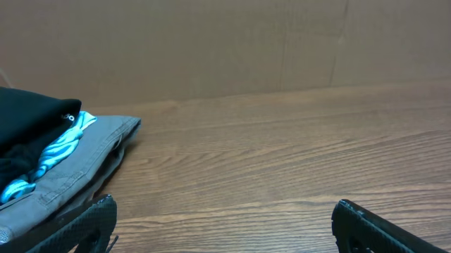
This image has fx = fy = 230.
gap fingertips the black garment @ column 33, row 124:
30.9 centimetres
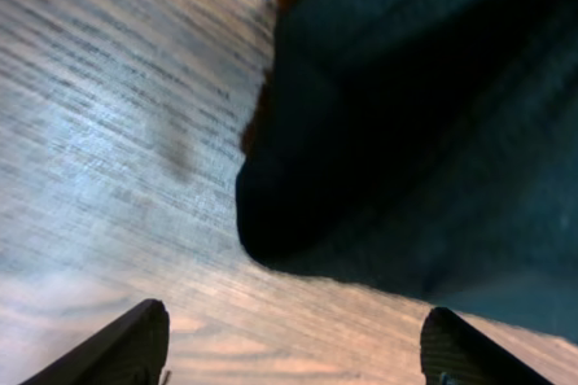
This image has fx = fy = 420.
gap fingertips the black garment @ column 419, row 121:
5.4 centimetres
